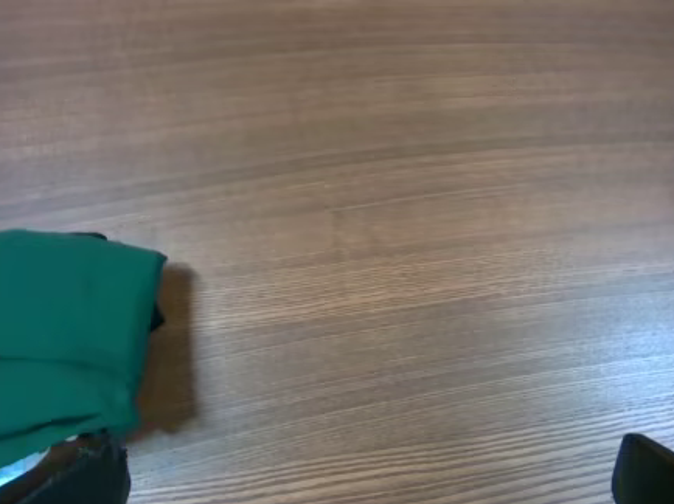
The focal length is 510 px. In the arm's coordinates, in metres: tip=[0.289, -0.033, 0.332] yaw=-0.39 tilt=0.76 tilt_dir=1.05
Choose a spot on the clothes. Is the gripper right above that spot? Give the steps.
Clothes: pixel (2, 349)
Where the gripper would land: (321, 437)
Offset right in the image: about -0.211 m
Offset up in the image: about 0.052 m
Image right, in the arm's axes = (cos(yaw), sin(yaw)) = (cos(-0.39), sin(-0.39)) = (0.925, -0.380)
Image up, in the arm's axes = (-sin(yaw), cos(yaw)) = (0.380, 0.925)
Move = offset right * image right + offset up * image up = -0.211 * (0.925, -0.380) + 0.052 * (0.380, 0.925) = (-0.175, 0.128) m
Goal = tip + move = (0.289, -0.033) + (-0.175, 0.128) = (0.114, 0.095) m
Distance to move = sqrt((-0.175)^2 + 0.128^2) = 0.217 m
Lined up (within 0.02 m)? 0.217 >= 0.02, so no
